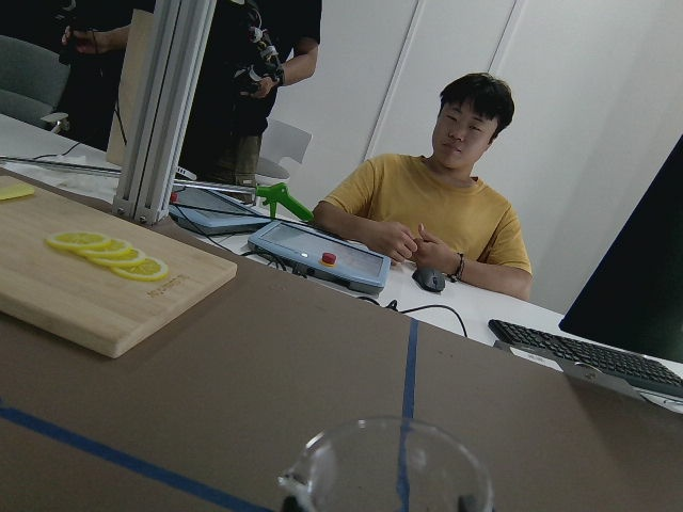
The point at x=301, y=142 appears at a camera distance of 223.4 centimetres.
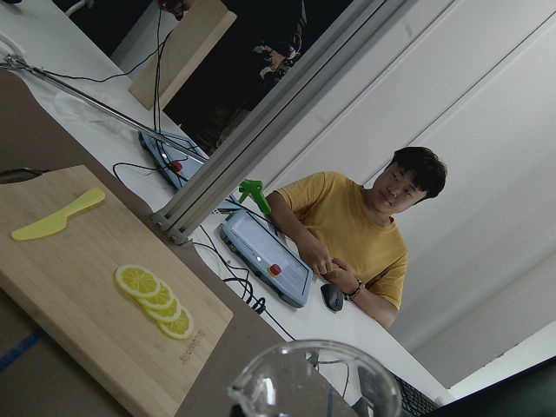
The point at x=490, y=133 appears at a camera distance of 233.5 centimetres.
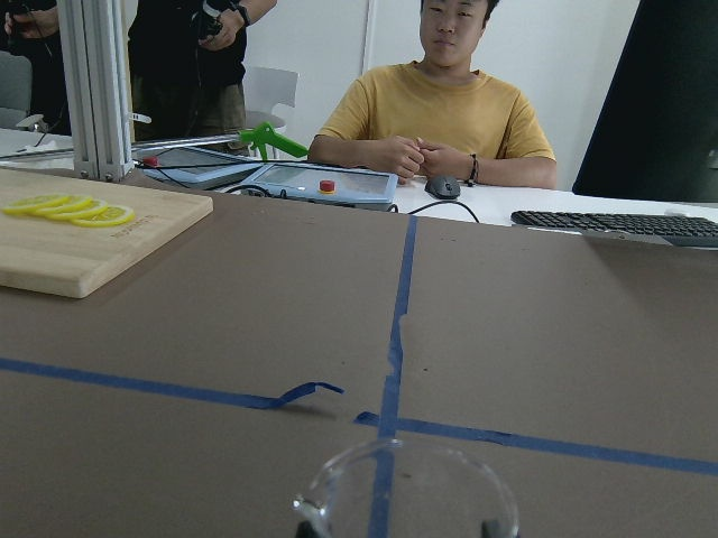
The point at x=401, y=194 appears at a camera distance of 113.5 centimetres.
